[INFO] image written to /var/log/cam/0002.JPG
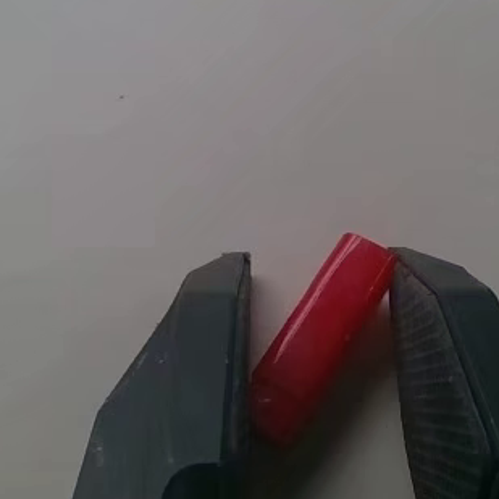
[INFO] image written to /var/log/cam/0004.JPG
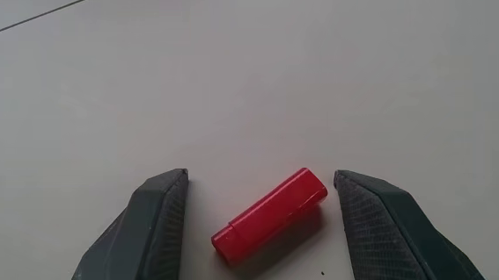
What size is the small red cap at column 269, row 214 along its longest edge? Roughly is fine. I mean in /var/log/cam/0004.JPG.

I'd guess 3 centimetres.

